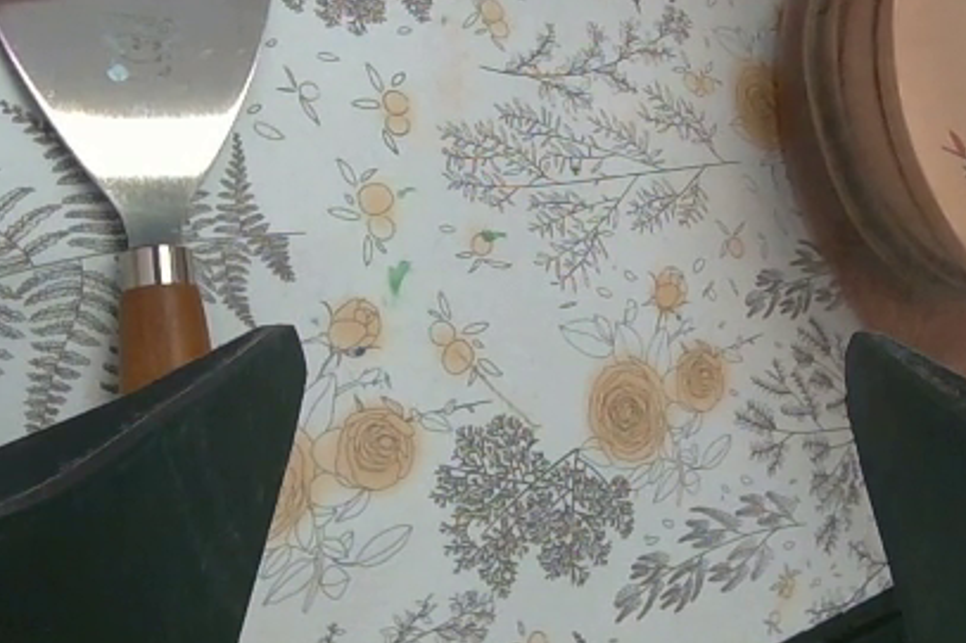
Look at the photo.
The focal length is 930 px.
<question>What is the current distance between the fingertips and the wooden handle (inches)? Roughly is fine. Spell it out.</question>
<answer>Six inches</answer>
<question>How far are the gripper fingertips from the spatula (inches)? Roughly is fine. Spell it out.</question>
<answer>Eight inches</answer>
